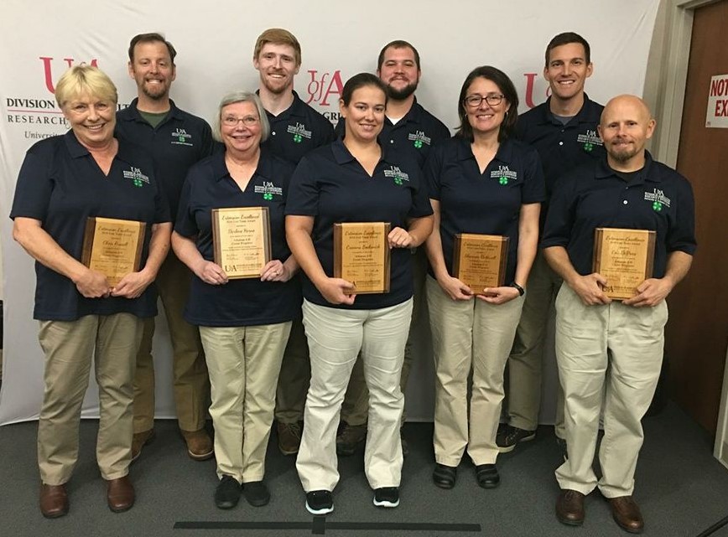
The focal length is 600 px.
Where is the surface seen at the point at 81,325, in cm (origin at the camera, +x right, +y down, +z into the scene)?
(-110, 22, 235)

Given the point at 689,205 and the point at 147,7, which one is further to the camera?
the point at 147,7

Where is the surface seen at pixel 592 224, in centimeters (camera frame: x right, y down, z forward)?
(90, -17, 236)

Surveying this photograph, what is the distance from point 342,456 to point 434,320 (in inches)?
34.2

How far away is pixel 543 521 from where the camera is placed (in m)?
2.54

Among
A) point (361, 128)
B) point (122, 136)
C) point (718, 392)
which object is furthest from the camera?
point (718, 392)

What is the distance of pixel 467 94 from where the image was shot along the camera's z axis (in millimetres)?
2492

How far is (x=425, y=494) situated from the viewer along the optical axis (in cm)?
269

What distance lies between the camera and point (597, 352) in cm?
242

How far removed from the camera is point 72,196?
2230 millimetres

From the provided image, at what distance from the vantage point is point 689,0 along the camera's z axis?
132 inches

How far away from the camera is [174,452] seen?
10.0ft

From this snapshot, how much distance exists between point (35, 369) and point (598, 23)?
3549 mm

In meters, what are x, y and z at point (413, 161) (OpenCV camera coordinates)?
(0.20, -0.43, 2.42)

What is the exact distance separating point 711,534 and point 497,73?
2069 millimetres

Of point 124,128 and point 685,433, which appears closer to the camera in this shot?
point 124,128

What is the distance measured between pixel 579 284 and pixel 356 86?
1.14 metres

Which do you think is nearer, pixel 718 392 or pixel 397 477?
pixel 397 477

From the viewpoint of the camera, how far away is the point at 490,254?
2482 millimetres

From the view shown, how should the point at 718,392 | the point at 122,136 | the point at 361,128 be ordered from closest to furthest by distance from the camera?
the point at 361,128
the point at 122,136
the point at 718,392

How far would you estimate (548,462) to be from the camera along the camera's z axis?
3.00m

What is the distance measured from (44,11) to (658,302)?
3.16 meters

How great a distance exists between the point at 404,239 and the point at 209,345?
920 millimetres
